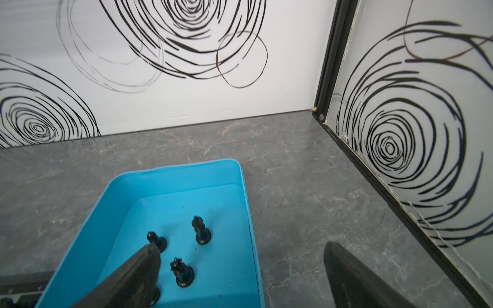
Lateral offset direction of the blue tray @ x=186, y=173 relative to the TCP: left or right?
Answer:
Looks like left.
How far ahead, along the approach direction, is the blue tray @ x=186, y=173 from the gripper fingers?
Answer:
About 161 millimetres, forward only.
